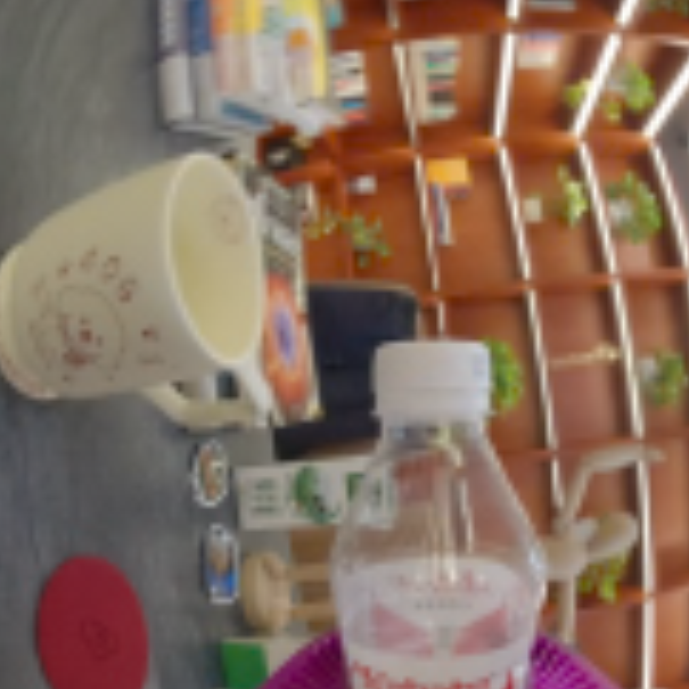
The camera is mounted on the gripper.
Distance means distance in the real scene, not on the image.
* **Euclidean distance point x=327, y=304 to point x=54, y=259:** 859mm
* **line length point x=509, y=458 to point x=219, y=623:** 2107mm
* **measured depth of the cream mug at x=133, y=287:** 152mm
